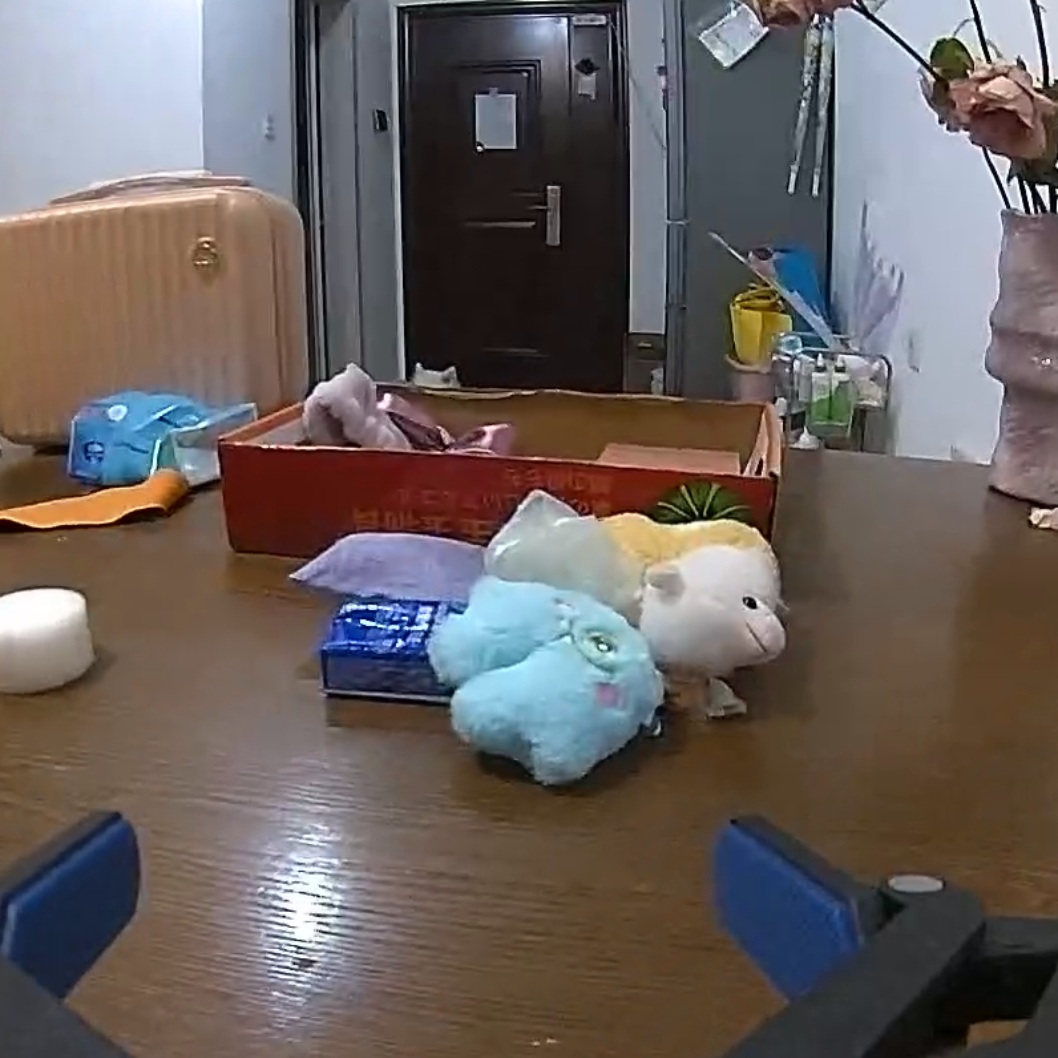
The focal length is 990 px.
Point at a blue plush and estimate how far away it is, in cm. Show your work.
Pixel: (557, 681)
Endpoints: (468, 606), (617, 750)
Span in pixels = √((617 − 468)² + (750 − 606)²) = 207 px
Real span ≈ 8.1 cm
Depth = focal length × real span ÷ span in pixels = 990 × 8.1 ÷ 207 = 38.7 cm
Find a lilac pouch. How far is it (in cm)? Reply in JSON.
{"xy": [410, 566], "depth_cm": 48.4}
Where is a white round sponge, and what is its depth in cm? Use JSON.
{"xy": [32, 639], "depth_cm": 42.8}
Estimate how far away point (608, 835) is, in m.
0.327
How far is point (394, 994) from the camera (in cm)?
25.9
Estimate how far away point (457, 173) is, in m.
4.784
